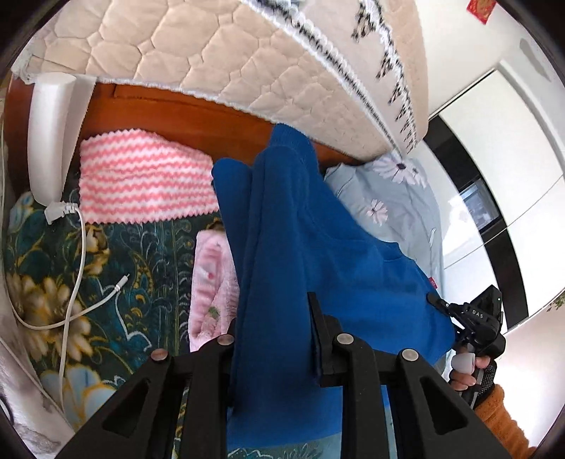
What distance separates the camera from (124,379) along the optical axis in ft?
0.453

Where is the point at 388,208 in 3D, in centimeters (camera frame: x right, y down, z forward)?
(38.9, -12.6, 70.7)

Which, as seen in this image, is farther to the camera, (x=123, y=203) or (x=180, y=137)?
(x=180, y=137)

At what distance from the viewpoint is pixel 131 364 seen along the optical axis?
0.152m

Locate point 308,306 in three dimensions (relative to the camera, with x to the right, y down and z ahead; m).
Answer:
(0.012, 0.028, 0.094)

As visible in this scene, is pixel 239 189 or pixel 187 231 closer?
pixel 239 189

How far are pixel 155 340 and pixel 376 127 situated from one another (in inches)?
28.60

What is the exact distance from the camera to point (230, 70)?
7.95 inches

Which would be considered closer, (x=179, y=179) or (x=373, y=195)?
(x=179, y=179)

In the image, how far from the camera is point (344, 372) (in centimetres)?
6.5

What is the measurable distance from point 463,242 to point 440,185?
49.2 cm

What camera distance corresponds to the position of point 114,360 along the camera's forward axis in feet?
0.460

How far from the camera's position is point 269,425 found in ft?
0.205

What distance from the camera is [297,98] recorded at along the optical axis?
312mm

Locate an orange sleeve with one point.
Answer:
(501,417)

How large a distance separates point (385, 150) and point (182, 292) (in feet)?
2.847

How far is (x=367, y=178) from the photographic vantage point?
719 mm

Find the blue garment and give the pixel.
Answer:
[317, 254]

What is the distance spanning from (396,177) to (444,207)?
1008 mm
